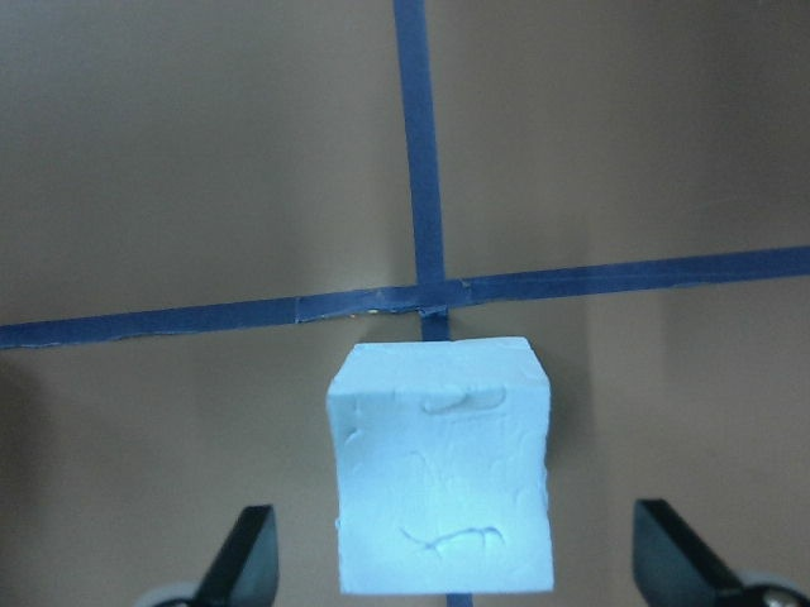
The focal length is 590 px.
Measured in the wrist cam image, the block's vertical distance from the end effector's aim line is 0.027 m up.
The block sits 0.155 m from the camera.
